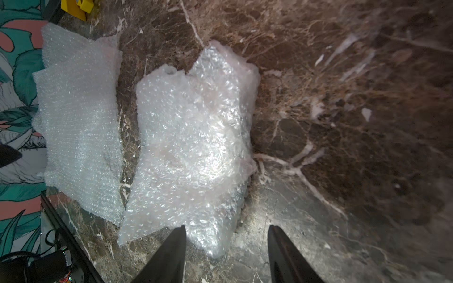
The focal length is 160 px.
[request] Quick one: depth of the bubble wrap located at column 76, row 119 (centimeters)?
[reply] approximately 34.5 centimetres
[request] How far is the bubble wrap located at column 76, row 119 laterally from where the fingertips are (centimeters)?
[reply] left: 32.4 centimetres
